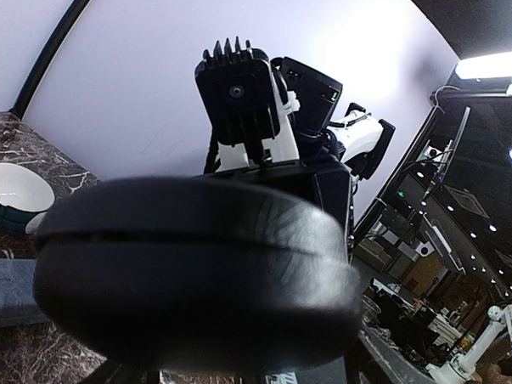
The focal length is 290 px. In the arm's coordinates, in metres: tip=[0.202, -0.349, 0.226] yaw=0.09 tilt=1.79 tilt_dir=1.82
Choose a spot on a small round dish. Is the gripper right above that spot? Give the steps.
Small round dish: at (18, 197)
Where the gripper would land: below the picture
Offset right in the picture ≈ -0.260 m
Offset up in the picture ≈ 0.211 m
Picture right, in the arm's axes = (cos(yaw), sin(yaw)) = (cos(0.09), sin(0.09)) = (0.996, 0.090)
Picture up, in the arm's axes = (-sin(yaw), cos(yaw)) = (-0.090, 0.996)
Move = offset right × picture right + offset up × picture up = -0.260 × (0.996, 0.090) + 0.211 × (-0.090, 0.996) = (-0.278, 0.187) m
Goal = tip + move = (0.202, -0.349) + (-0.278, 0.187) = (-0.076, -0.162) m
Distance to move = √((-0.278)² + 0.187²) = 0.335 m
Lined up (within 0.02 m)? 0.335 ≥ 0.02, so no
